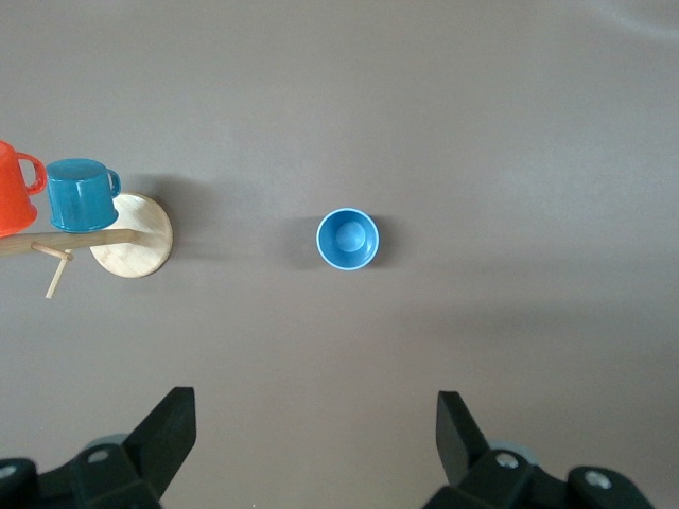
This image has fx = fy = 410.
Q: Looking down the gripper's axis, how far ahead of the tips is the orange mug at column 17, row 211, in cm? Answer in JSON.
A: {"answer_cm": 21.2}
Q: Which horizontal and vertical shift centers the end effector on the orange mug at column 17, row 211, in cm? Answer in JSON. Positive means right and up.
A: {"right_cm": -28.4, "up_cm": 8.7}
